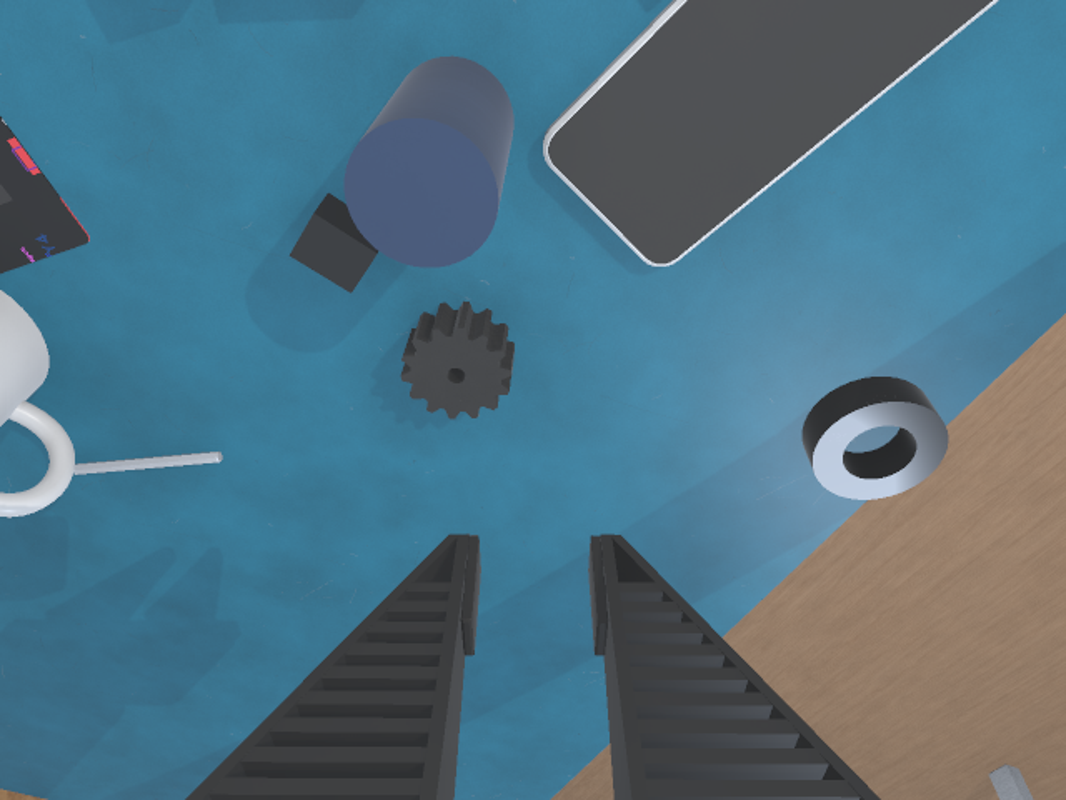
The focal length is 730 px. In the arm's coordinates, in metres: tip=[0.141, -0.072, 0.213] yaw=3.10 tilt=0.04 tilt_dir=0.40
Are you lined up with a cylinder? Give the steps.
Cylinder: pixel (433, 165)
Where the gripper would land: (552, 164)
Error right in the picture ≈ -0.033 m
Error up in the picture ≈ 0.022 m
Picture right, in the arm's axes = (cos(yaw), sin(yaw)) = (cos(3.10), sin(3.10)) = (-0.999, 0.042)
Picture up, in the arm's axes = (-sin(yaw), cos(yaw)) = (-0.042, -0.999)
Move = error right × picture right + error up × picture up = -0.033 × (-0.999, 0.042) + 0.022 × (-0.042, -0.999) = (0.032, -0.023) m
New position = tip + move = (0.141, -0.072) + (0.032, -0.023) = (0.173, -0.095) m
Distance to move = √(0.032² + (-0.023)²) = 0.039 m
Lined up (within 0.02 m)? 0.039 ≥ 0.02, so no
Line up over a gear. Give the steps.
Gear: pixel (458, 360)
Where the gripper would land: (552, 164)
Error right in the picture ≈ -0.038 m
Error up in the picture ≈ -0.078 m
Picture right, in the arm's axes = (cos(yaw), sin(yaw)) = (cos(3.10), sin(3.10)) = (-0.999, 0.042)
Picture up, in the arm's axes = (-sin(yaw), cos(yaw)) = (-0.042, -0.999)
Move = error right × picture right + error up × picture up = -0.038 × (-0.999, 0.042) + (-0.078) × (-0.042, -0.999) = (0.041, 0.076) m
New position = tip + move = (0.141, -0.072) + (0.041, 0.076) = (0.182, 0.004) m
Distance to move = √(0.041² + 0.076²) = 0.086 m
Lined up to begin with (within 0.02 m)? 0.086 ≥ 0.02, so no
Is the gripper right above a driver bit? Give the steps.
Driver bit: pixel (149, 462)
Where the gripper would land: (552, 164)
Error right in the picture ≈ -0.202 m
Error up in the picture ≈ -0.157 m
Picture right, in the arm's axes = (cos(yaw), sin(yaw)) = (cos(3.10), sin(3.10)) = (-0.999, 0.042)
Picture up, in the arm's axes = (-sin(yaw), cos(yaw)) = (-0.042, -0.999)
Move = error right × picture right + error up × picture up = -0.202 × (-0.999, 0.042) + (-0.157) × (-0.042, -0.999) = (0.208, 0.148) m
New position = tip + move = (0.141, -0.072) + (0.208, 0.148) = (0.349, 0.076) m
Distance to move = √(0.208² + 0.148²) = 0.255 m
Lined up (within 0.02 m)? 0.255 ≥ 0.02, so no
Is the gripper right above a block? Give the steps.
Block: pixel (335, 245)
Where the gripper would land: (552, 164)
Error right in the picture ≈ -0.082 m
Error up in the picture ≈ -0.027 m
Picture right, in the arm's axes = (cos(yaw), sin(yaw)) = (cos(3.10), sin(3.10)) = (-0.999, 0.042)
Picture up, in the arm's axes = (-sin(yaw), cos(yaw)) = (-0.042, -0.999)
Move = error right × picture right + error up × picture up = -0.082 × (-0.999, 0.042) + (-0.027) × (-0.042, -0.999) = (0.083, 0.024) m
New position = tip + move = (0.141, -0.072) + (0.083, 0.024) = (0.224, -0.048) m
Distance to move = √(0.083² + 0.024²) = 0.086 m
Lined up (within 0.02 m)? 0.086 ≥ 0.02, so no
